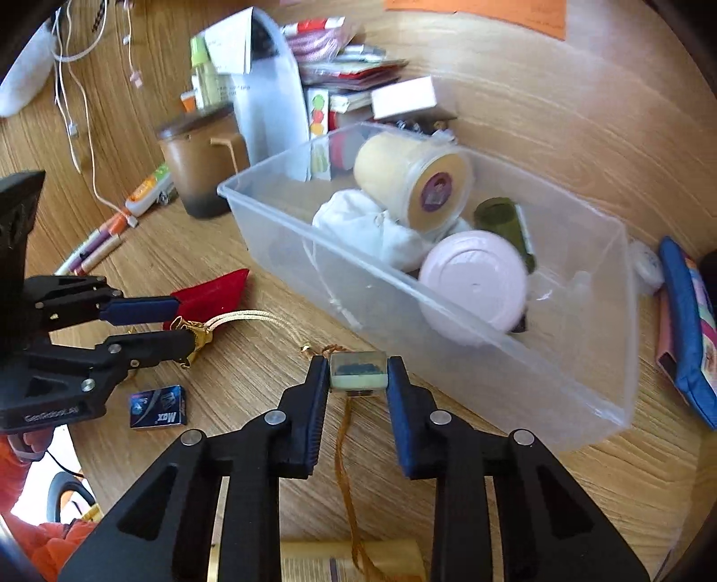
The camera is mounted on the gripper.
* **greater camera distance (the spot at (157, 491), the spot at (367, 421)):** spot at (367, 421)
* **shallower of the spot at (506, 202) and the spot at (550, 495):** spot at (550, 495)
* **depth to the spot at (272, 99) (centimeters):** 25.0
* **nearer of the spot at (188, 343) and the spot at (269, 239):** spot at (188, 343)
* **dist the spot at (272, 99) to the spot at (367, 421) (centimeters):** 33.2
